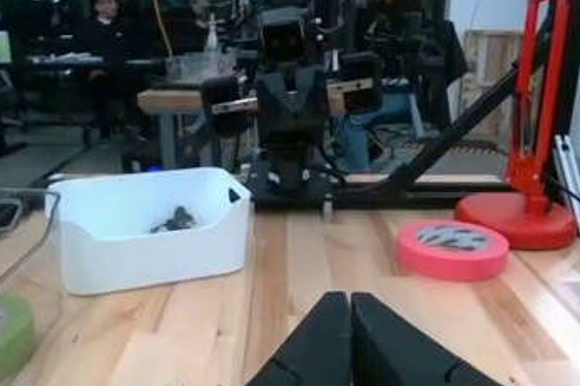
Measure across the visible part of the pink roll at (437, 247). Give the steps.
True size ≈ 11.3 cm
Edges: (397, 242), (506, 258)
Size in the image = sqrt((506 - 397)^2 + (258 - 242)^2) = 110 px
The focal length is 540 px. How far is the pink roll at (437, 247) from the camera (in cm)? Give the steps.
Distance from the camera = focal length * true size / size in the image = 540 * 11.3 / 110 = 55.5 cm
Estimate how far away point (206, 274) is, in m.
0.55
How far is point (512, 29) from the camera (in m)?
4.55
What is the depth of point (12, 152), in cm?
434.1
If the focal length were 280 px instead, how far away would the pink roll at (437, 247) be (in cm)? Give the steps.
Distance from the camera = focal length * true size / size in the image = 280 * 11.3 / 110 = 28.8 cm
